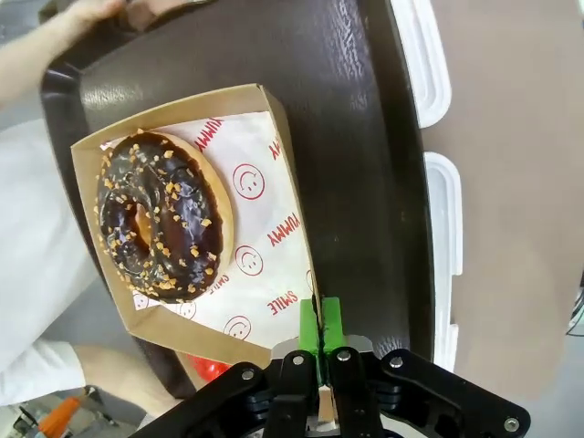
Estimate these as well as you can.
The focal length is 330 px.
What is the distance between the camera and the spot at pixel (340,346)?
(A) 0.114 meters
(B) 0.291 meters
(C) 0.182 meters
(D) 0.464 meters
A
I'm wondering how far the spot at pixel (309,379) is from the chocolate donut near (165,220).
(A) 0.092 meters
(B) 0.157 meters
A
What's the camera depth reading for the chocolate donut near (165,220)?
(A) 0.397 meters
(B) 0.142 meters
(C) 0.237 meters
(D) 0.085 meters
B
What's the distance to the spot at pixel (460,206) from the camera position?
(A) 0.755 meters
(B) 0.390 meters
B
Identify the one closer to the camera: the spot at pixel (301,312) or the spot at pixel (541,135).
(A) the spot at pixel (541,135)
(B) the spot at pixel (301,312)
B
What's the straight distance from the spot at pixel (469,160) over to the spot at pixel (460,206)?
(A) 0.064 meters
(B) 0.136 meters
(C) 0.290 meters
A
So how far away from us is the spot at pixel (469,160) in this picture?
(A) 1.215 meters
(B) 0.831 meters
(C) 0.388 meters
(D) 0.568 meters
C
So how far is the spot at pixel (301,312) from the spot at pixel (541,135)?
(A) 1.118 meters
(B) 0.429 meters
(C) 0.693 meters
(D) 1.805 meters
B
